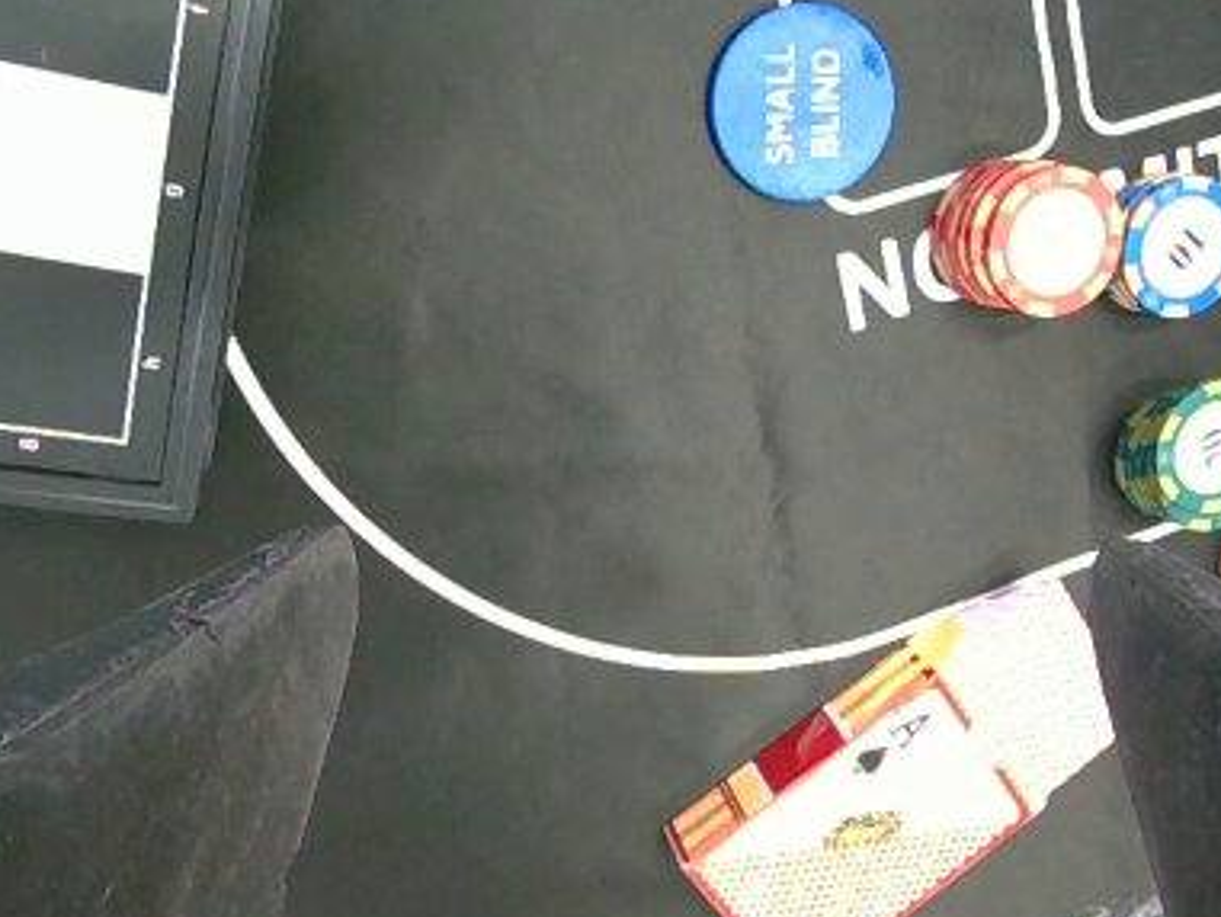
1. To move the blue-white chip at pixel [805, 78] to the centre of the picture, should it be slid right or left?
left
2. For someone behind the camera facing the same way, is the red-backed card deck on their left-hand side?
no
3. If you covered the left half of this photo with your hand, would most of the red-backed card deck still be visible?
yes
4. If objects were handed over in order from the top of the image to the bottom, which of the blue-white chip at pixel [805, 78] or the red-backed card deck would be handed over first?
the blue-white chip
